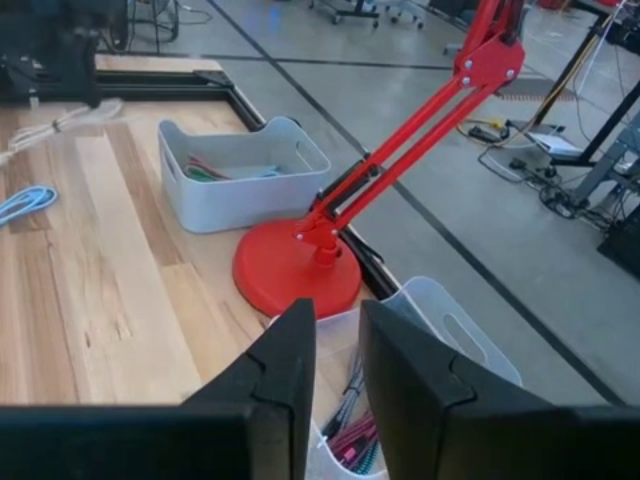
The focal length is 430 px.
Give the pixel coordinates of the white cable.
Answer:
[50,132]

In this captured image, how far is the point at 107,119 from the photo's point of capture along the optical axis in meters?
0.648

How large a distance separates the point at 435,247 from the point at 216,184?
1.983 meters

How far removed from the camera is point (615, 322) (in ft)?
7.469

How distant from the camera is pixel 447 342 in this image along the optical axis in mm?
442

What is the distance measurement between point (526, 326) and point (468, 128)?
2.015 metres

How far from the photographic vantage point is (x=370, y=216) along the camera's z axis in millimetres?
2345

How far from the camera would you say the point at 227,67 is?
10.762 feet

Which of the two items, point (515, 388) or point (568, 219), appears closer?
point (515, 388)

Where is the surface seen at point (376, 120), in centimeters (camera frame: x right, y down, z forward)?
(42.1, -89.6, 331.8)

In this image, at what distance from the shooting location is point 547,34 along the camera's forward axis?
5654mm

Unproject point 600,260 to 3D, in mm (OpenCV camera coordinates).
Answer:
(1669, 124, 2685)

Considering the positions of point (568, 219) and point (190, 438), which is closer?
point (190, 438)

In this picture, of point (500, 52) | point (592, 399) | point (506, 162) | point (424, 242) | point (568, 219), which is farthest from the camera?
point (506, 162)

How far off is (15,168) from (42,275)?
18.8cm

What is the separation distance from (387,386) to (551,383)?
2078 mm

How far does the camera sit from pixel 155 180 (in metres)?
0.573

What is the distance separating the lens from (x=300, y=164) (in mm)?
622
